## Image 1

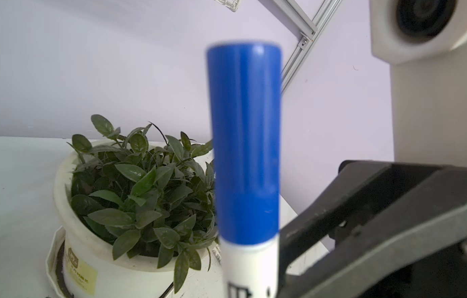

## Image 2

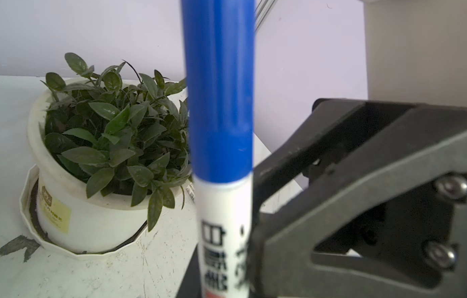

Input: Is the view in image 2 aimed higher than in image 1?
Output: No
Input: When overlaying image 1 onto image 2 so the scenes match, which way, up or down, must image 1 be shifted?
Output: Up
